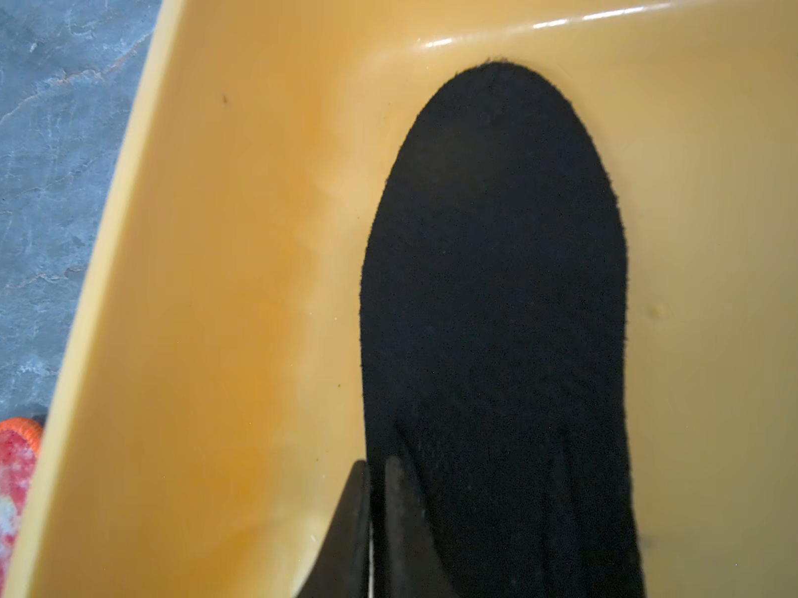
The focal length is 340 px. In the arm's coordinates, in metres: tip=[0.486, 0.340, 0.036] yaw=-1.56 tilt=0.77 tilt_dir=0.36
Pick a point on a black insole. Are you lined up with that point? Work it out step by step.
Black insole: at (497, 258)
Going straight down, the gripper lands at: (373, 482)
Offset right in the picture ≈ 0.037 m
Offset up in the picture ≈ 0.062 m
Picture right, in the arm's axes = (cos(yaw), sin(yaw)) = (cos(-1.56), sin(-1.56)) = (0.011, -1.000)
Picture up, in the arm's axes = (-sin(yaw), cos(yaw)) = (1.000, 0.011)
Move = offset right × picture right + offset up × picture up = 0.037 × (0.011, -1.000) + 0.062 × (1.000, 0.011) = (0.062, -0.036) m
Target = tip + move = (0.486, 0.340) + (0.062, -0.036) = (0.548, 0.304) m
Distance to move = √(0.062² + (-0.036)²) = 0.072 m
Lined up (within 0.02 m)? 0.072 ≥ 0.02, so no
